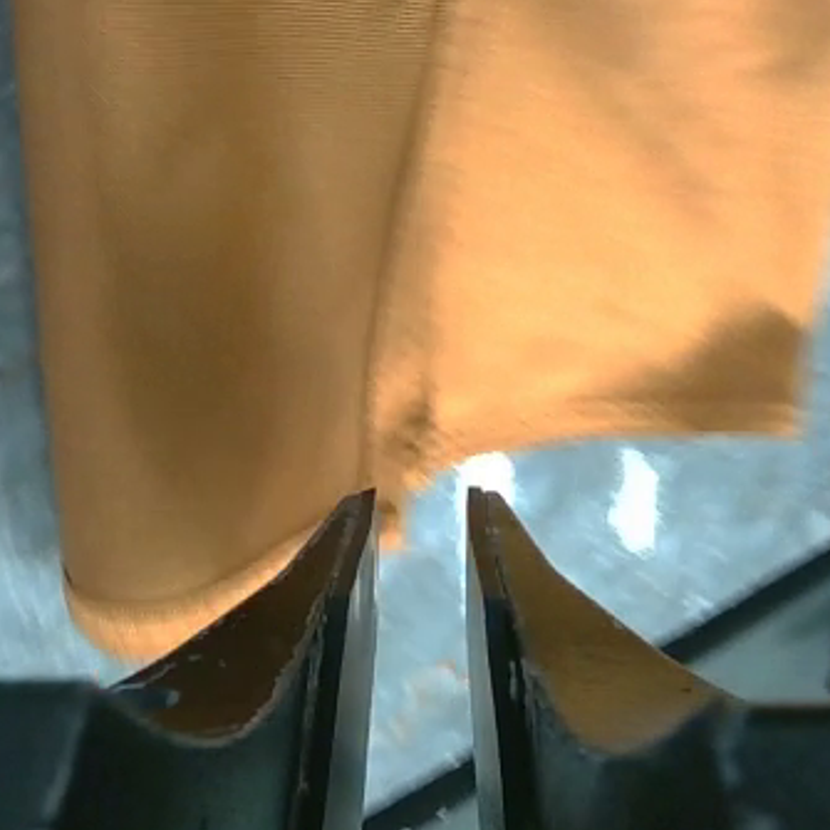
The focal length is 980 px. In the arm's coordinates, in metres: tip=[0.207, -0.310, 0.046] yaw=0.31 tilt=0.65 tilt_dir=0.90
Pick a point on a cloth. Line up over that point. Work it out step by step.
Cloth: pixel (442, 112)
Spot straight below the gripper: (328, 426)
Offset right in the picture ~ 0.028 m
Offset up in the picture ~ 0.050 m
Picture right, in the arm's axes = (cos(yaw), sin(yaw)) = (cos(0.31), sin(0.31)) = (0.952, 0.305)
Picture up, in the arm's axes = (-sin(yaw), cos(yaw)) = (-0.305, 0.952)
Move = offset right * picture right + offset up * picture up = 0.028 * (0.952, 0.305) + 0.050 * (-0.305, 0.952) = (0.011, 0.056) m
Goal = tip + move = (0.207, -0.310) + (0.011, 0.056) = (0.218, -0.254) m
Distance to move = sqrt(0.011**2 + 0.056**2) = 0.057 m
Already lined up (within 0.02 m)? 0.057 >= 0.02, so no
